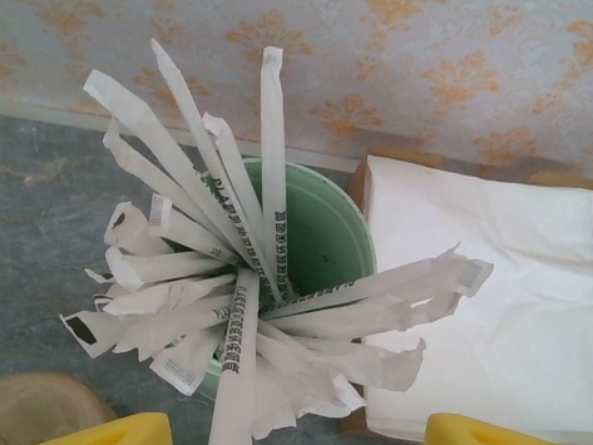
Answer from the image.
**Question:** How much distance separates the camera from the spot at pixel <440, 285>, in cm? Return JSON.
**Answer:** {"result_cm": 16.4}

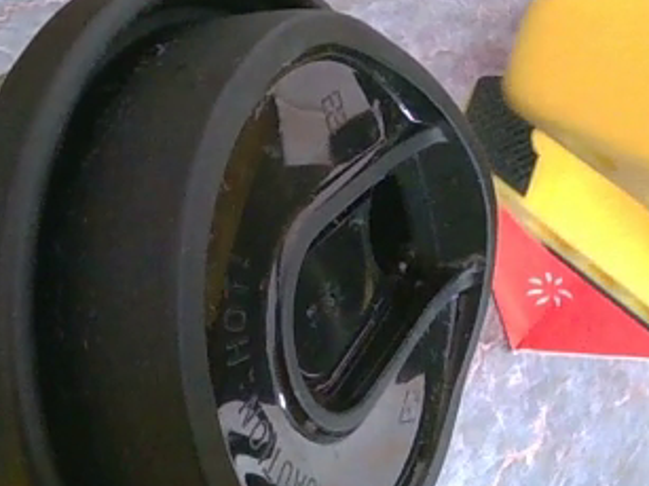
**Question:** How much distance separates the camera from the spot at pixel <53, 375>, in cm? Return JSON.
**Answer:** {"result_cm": 8.3}

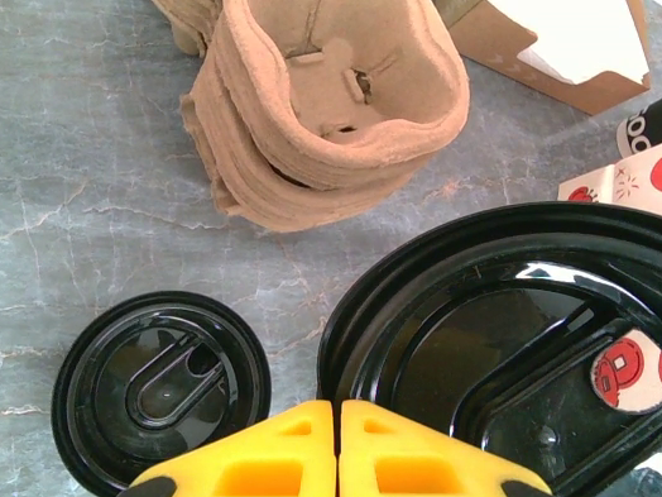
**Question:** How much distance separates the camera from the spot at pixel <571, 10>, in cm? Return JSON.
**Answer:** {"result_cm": 43.8}

